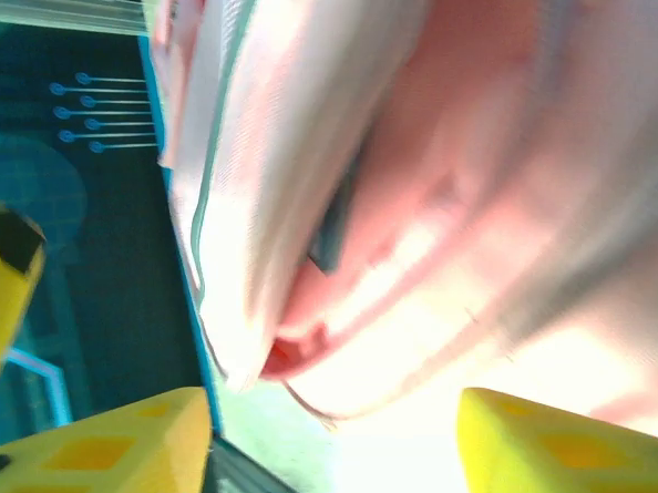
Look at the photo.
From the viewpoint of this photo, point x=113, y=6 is 689 mm away.
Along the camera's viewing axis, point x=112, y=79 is 713 mm out.
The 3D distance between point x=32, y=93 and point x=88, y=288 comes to 307 mm.
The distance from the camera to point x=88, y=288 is 674 mm.
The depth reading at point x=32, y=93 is 647 mm.
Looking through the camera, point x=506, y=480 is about 70 mm away.
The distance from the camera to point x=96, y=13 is 679 mm.
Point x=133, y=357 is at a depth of 703 mm.
